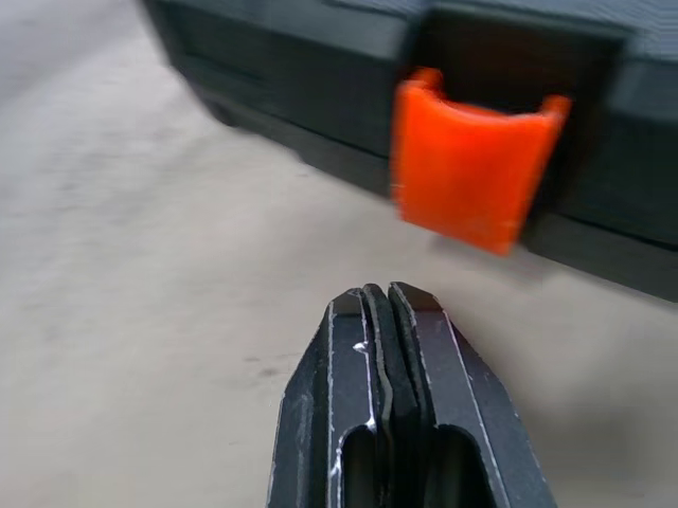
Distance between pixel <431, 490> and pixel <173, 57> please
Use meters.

The distance of pixel <431, 490> from pixel <173, 57> is about 0.133 m.

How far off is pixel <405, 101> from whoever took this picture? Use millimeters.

The range from the camera to pixel <405, 101> is 81 mm.

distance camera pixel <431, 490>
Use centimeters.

From the lens, pixel <431, 490> is about 5.8 cm away.

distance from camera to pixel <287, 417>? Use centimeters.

The camera sees pixel <287, 417> at a depth of 6.1 cm.

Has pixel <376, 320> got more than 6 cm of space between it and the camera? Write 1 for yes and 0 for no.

1

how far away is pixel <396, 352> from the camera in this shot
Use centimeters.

The depth of pixel <396, 352> is 7.1 cm.

